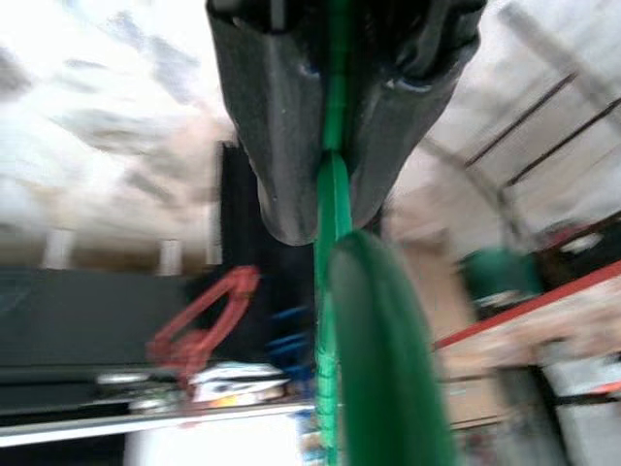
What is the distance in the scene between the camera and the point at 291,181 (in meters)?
0.07

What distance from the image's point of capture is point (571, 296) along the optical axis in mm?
721

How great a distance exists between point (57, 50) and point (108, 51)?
11.2 cm

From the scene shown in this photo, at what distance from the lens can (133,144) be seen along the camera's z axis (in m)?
1.18

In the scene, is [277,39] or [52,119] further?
[52,119]

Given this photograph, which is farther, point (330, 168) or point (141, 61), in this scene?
point (141, 61)

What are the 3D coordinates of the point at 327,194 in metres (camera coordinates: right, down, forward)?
(0.003, -0.008, 0.070)

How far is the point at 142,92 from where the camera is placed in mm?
1025

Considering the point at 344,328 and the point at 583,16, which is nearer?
the point at 344,328

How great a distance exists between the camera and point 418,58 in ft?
0.22

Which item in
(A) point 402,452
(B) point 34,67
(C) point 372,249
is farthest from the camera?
(B) point 34,67

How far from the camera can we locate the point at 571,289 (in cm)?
71.8

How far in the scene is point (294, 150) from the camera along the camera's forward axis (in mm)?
66

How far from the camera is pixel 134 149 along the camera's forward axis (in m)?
1.20

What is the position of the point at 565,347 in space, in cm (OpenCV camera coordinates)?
(67.7, 29.5, 101.6)

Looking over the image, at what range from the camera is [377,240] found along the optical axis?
0.06m

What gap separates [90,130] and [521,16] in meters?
1.20

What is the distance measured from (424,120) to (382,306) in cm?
3.9

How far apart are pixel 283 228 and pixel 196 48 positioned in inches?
39.52

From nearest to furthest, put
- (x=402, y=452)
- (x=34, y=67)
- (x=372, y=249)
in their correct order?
(x=402, y=452) → (x=372, y=249) → (x=34, y=67)

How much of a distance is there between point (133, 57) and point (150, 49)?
51mm

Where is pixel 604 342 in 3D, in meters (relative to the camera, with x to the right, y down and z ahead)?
(0.781, 0.282, 1.012)

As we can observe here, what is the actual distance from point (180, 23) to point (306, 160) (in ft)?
3.27
